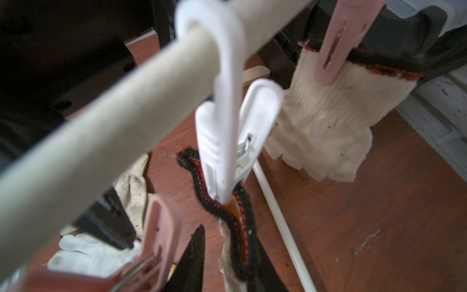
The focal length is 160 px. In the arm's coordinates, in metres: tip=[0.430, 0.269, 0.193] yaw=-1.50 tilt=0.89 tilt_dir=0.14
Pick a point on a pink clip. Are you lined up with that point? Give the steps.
Pink clip: at (336, 42)
Going straight down, the gripper lands at: (235, 227)
Offset right in the picture ≈ 0.070 m
Offset up in the picture ≈ 0.101 m
Picture right, in the arm's axes = (cos(yaw), sin(yaw)) = (cos(-1.50), sin(-1.50)) = (0.071, -0.997)
Picture up, in the arm's axes = (-sin(yaw), cos(yaw)) = (0.997, 0.071)
Move = offset right × picture right + offset up × picture up = 0.070 × (0.071, -0.997) + 0.101 × (0.997, 0.071) = (0.106, -0.063) m
Target = tip + move = (0.430, 0.269) + (0.106, -0.063) = (0.536, 0.206) m
Distance to move = √(0.106² + (-0.063)²) = 0.123 m
Lined up (within 0.02 m)? 0.123 ≥ 0.02, so no
